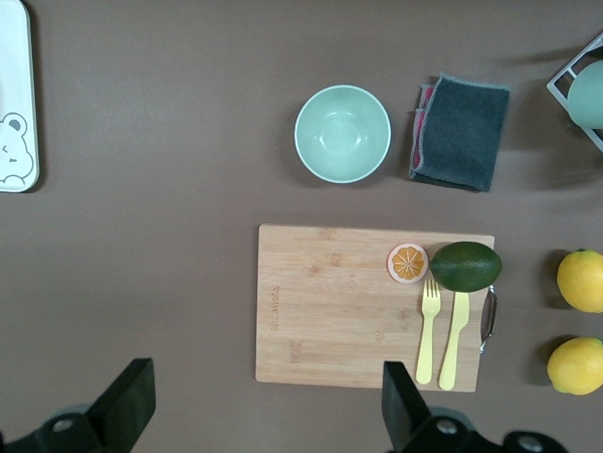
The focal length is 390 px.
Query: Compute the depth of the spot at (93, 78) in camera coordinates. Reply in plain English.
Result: Along the camera's viewing axis, the spot at (93, 78) is 536 millimetres out.
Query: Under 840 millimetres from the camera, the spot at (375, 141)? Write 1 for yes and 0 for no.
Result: 1
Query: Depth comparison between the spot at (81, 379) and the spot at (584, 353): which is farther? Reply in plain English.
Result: Of the spot at (81, 379) and the spot at (584, 353), the one with the larger depth is the spot at (81, 379).
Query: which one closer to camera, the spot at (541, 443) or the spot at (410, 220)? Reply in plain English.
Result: In the comparison between the spot at (541, 443) and the spot at (410, 220), the closer to the camera is the spot at (541, 443).
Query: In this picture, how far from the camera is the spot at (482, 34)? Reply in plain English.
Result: The depth of the spot at (482, 34) is 513 millimetres.
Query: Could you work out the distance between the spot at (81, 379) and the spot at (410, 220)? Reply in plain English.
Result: The actual distance between the spot at (81, 379) and the spot at (410, 220) is close to 558 millimetres.
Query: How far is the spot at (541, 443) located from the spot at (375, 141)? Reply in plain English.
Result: The estimated distance from the spot at (375, 141) to the spot at (541, 443) is 439 millimetres.
